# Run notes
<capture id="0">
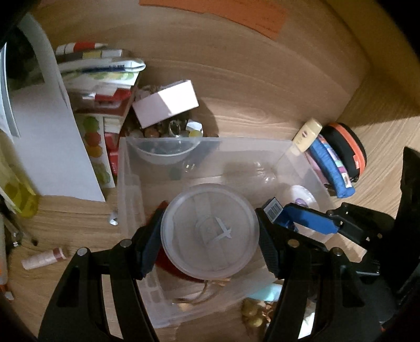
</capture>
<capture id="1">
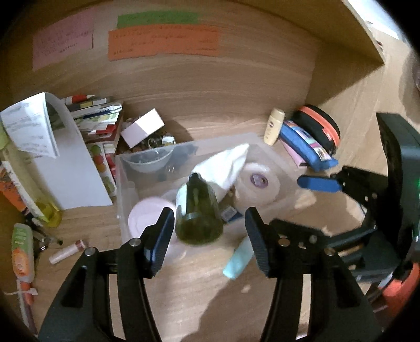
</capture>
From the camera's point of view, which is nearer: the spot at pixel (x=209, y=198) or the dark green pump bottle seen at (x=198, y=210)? The dark green pump bottle seen at (x=198, y=210).
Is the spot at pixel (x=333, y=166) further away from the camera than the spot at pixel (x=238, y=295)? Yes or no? Yes.
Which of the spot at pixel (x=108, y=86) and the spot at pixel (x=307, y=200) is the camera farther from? The spot at pixel (x=307, y=200).
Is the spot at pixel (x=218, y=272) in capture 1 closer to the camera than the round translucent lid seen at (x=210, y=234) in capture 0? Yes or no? No.
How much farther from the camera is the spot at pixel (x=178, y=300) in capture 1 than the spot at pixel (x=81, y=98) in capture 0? 6.4 cm.
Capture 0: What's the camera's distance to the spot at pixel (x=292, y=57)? Approximately 20.1 cm.
